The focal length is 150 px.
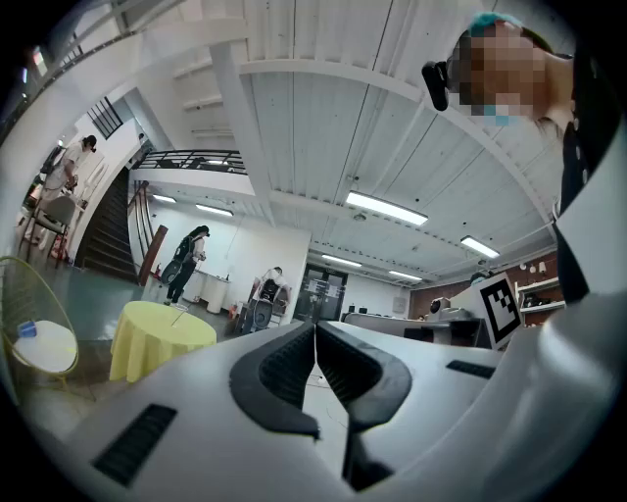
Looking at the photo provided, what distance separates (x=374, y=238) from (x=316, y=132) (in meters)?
2.575

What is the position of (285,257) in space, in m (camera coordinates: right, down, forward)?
(-0.676, 0.155, 3.481)

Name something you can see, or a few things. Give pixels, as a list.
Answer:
- table [162, 337]

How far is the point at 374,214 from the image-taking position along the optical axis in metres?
2.546

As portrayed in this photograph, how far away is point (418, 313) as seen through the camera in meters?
4.678

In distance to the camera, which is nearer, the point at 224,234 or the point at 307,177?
the point at 307,177

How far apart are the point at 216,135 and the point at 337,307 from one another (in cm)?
862.0

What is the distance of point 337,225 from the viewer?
3.225 meters

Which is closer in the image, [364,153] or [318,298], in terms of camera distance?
[364,153]

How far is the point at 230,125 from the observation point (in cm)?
123.3

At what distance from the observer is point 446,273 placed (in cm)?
399.9

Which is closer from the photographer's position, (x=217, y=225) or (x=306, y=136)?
(x=306, y=136)

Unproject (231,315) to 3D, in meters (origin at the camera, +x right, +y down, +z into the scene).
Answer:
(-1.733, 1.359, 2.743)

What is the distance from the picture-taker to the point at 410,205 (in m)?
2.069

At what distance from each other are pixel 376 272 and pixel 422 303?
2.348 metres

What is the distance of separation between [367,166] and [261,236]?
2865 mm

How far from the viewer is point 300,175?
2112 millimetres

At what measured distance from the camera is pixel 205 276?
2.909 m
